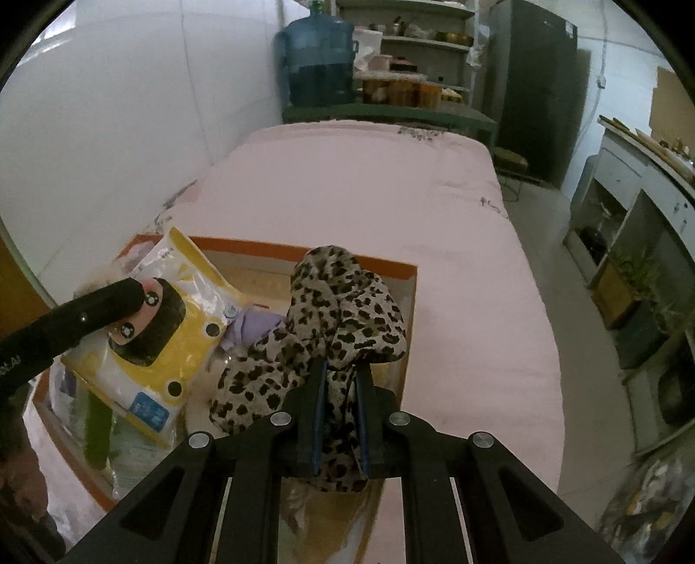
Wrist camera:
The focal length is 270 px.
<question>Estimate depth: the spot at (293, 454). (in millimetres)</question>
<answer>68</answer>
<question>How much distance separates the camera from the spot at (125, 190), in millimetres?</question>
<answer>291</answer>
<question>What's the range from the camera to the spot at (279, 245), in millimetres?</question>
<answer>194</answer>
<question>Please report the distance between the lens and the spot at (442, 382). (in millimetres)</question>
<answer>159</answer>
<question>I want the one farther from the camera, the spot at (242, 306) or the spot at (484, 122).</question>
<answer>spot at (484, 122)</answer>
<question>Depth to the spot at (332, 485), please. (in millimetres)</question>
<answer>90</answer>
